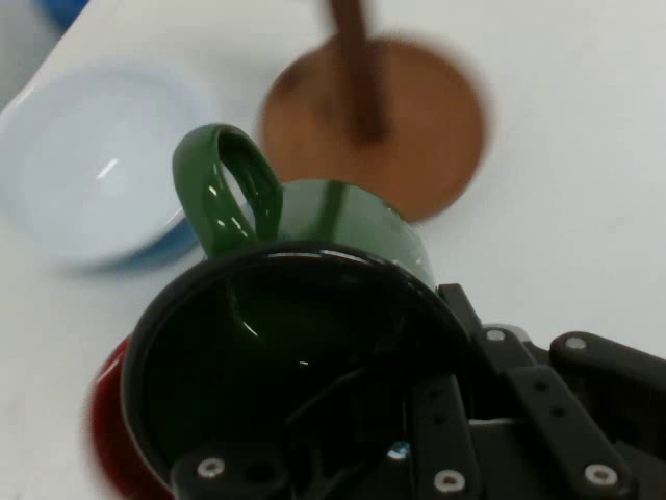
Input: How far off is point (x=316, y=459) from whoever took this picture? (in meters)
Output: 0.122m
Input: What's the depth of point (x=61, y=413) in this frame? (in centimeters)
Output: 35.9cm
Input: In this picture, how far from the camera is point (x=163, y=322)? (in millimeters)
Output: 144mm
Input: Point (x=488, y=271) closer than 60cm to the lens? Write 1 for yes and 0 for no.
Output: 1
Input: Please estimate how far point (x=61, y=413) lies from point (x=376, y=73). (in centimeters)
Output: 25.6cm
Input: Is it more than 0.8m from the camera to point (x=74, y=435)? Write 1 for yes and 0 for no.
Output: 0
